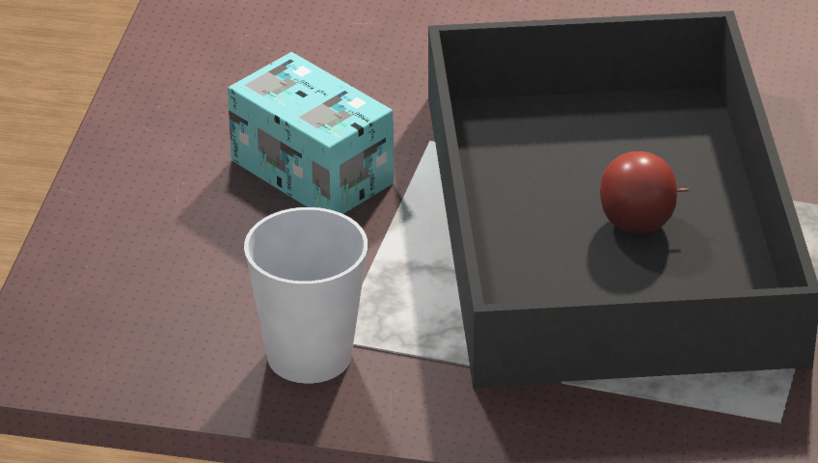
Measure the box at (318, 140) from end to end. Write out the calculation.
Actual size: about 15.6 cm
Endpoints: (228, 88), (392, 183)
Size in the image = sqrt((392 - 228)^2 + (183 - 88)^2) = 190 px
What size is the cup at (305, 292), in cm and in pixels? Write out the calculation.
Actual size: about 13.2 cm
Endpoints: (305, 207), (305, 382)
Size in the image = 382 - 207 = 175 px
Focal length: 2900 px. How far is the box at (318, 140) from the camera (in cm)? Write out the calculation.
Depth = focal length * actual size / size in the image = 2900 * 15.6 / 190 = 238.1 cm
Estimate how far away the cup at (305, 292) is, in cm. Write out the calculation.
Depth = focal length * actual size / size in the image = 2900 * 13.2 / 175 = 218.7 cm
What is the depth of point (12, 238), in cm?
361.3
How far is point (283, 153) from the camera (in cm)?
236.0
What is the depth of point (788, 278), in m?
2.243
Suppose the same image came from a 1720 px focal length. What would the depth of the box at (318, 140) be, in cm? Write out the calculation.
Depth = focal length * actual size / size in the image = 1720 * 15.6 / 190 = 141.2 cm
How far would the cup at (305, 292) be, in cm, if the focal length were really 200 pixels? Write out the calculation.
Depth = focal length * actual size / size in the image = 200 * 13.2 / 175 = 15.1 cm
